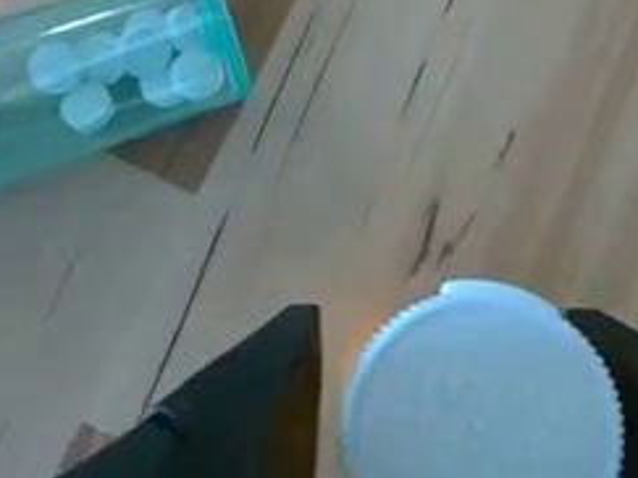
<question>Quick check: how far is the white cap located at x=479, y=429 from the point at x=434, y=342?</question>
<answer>0.009 m</answer>
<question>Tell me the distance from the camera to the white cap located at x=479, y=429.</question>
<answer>0.076 m</answer>
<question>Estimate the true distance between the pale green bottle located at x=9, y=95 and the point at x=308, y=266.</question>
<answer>0.053 m</answer>
